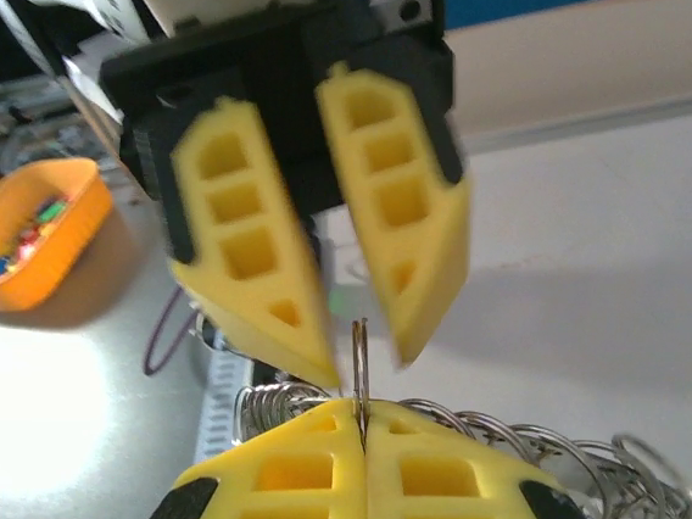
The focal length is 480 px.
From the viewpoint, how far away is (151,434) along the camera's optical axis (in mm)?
465

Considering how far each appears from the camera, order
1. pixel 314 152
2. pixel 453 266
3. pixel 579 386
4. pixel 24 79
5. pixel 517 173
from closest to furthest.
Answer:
pixel 453 266
pixel 314 152
pixel 579 386
pixel 517 173
pixel 24 79

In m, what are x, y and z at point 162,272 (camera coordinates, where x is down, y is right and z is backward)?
(0.016, -0.233, -0.615)

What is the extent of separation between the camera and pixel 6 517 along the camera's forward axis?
44.2 cm

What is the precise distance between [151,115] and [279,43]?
0.04 metres

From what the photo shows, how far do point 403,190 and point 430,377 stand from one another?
37.1 centimetres

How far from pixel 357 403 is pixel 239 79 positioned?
0.265 ft

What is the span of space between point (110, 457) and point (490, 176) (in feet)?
1.73

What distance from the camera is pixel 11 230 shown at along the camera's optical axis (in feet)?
2.31

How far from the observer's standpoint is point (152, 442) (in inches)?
18.09

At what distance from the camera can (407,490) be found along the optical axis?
71 mm

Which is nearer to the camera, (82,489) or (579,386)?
(579,386)

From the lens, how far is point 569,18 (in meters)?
0.61

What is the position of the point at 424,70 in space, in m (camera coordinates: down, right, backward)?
(-0.043, 0.018, -0.108)

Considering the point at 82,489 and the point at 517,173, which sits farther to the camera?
the point at 517,173

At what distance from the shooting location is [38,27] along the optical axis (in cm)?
38.3

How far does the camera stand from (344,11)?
0.12 m
